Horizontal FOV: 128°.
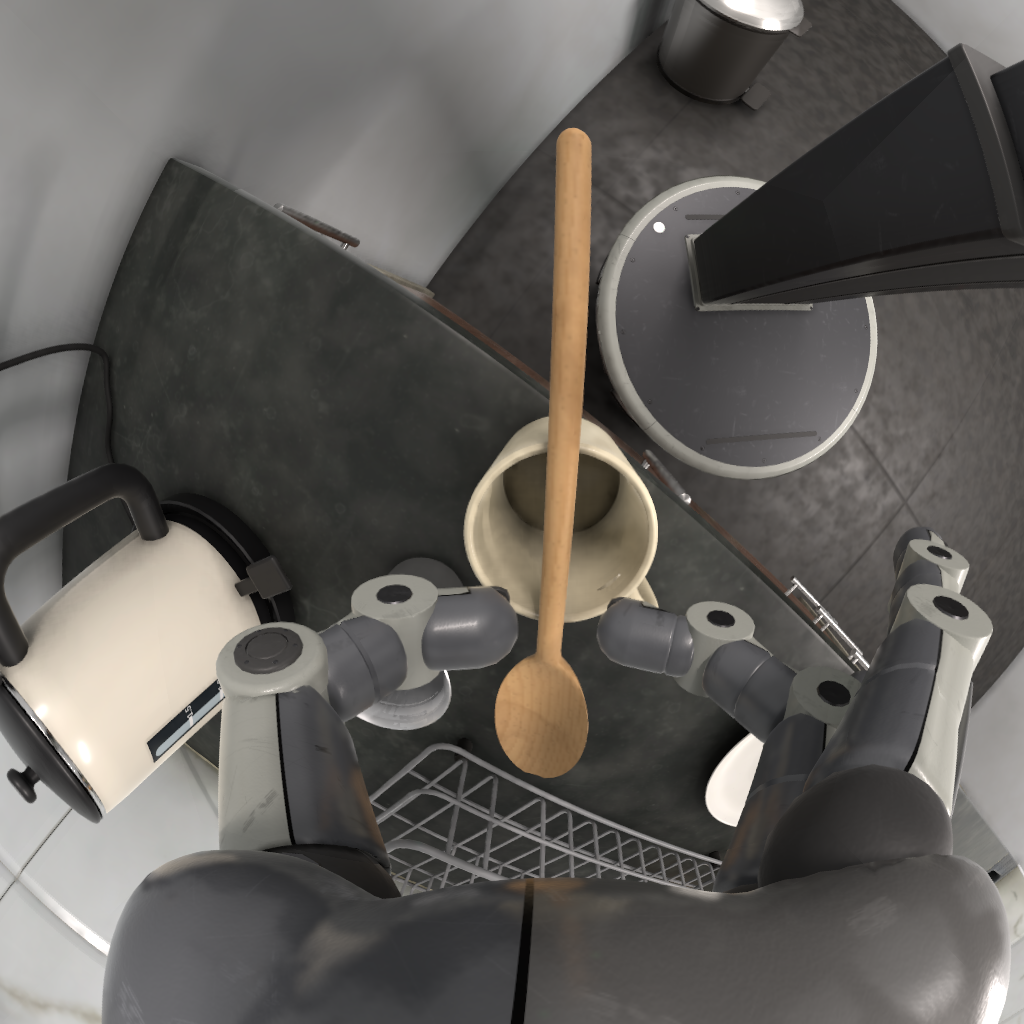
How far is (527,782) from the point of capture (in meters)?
0.372

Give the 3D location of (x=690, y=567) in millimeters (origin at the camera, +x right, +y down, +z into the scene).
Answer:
(117, 36, 284)

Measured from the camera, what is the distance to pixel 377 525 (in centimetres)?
29.7

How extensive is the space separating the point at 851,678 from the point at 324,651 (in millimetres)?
132

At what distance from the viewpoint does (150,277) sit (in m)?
0.250

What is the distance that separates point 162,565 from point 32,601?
36.4cm

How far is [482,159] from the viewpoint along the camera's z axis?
2.288ft

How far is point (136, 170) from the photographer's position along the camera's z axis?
19.4cm

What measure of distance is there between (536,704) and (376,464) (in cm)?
17.4

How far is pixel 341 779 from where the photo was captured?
6.9 cm

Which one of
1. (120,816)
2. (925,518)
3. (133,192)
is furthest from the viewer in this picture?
(925,518)

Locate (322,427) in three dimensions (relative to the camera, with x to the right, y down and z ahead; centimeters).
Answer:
(-12.3, -5.5, 27.8)

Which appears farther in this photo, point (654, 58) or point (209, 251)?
point (654, 58)

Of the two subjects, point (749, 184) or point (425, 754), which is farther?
point (749, 184)

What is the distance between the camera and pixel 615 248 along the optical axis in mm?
702

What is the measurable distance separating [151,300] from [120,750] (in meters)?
0.319

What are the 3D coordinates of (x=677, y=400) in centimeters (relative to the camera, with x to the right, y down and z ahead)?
(29.8, -20.1, 77.5)

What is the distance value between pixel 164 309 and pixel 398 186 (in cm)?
45.8

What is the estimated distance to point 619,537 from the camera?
0.230m

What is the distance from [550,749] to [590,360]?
940mm

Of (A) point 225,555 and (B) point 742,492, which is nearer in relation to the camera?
(A) point 225,555

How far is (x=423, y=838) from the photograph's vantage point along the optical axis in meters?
0.430

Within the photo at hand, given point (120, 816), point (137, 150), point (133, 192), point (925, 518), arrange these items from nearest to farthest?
point (137, 150) → point (133, 192) → point (120, 816) → point (925, 518)
